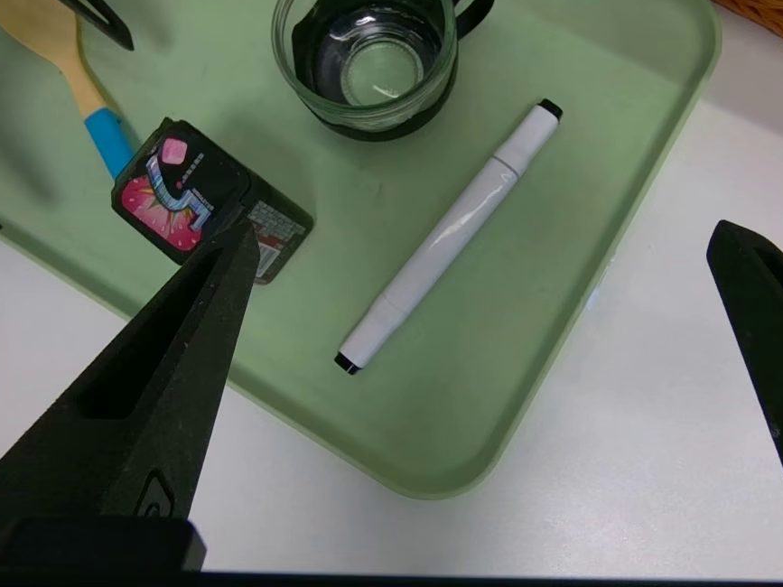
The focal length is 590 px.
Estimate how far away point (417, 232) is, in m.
0.278
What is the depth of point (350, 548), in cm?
26.4
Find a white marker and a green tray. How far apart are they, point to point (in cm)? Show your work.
White marker: pixel (496, 179), depth ≈ 26.3 cm
Green tray: pixel (596, 39), depth ≈ 28.4 cm
Offset across the image ≈ 8.8 cm
Depth offset = 28.4 − 26.3 = 2.1 cm
Distance = √(offset across the image² + depth offset²) = √(8.8² + 2.1²) = 9.0 cm
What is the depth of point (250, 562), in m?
0.267
